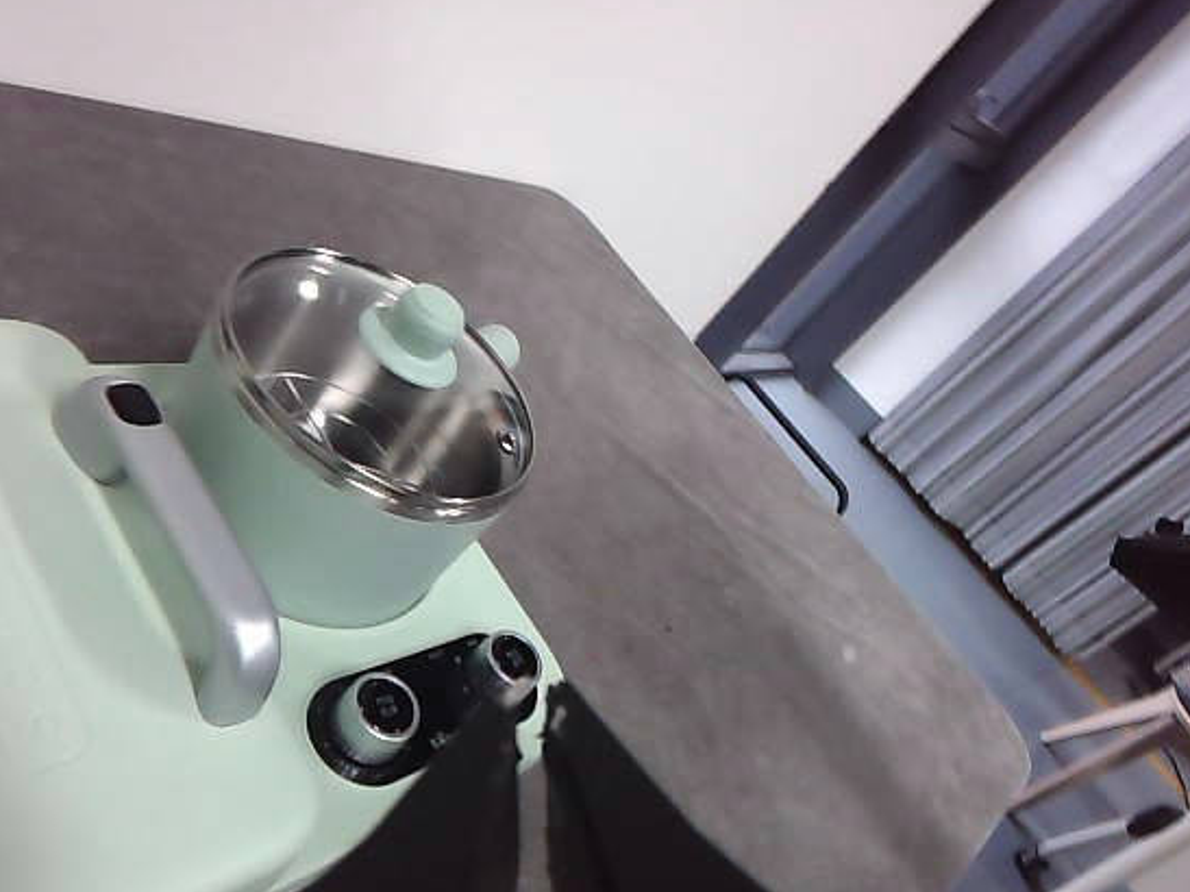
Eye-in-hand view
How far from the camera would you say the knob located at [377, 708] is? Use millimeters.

It's 404 mm away.

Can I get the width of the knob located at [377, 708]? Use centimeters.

Close to 3.7 cm.

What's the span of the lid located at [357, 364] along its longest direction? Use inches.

6.0 in, roughly.

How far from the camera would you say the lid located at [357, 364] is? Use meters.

It's about 0.429 m away.

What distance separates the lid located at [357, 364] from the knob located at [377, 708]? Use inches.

It comes to 5.8 in.

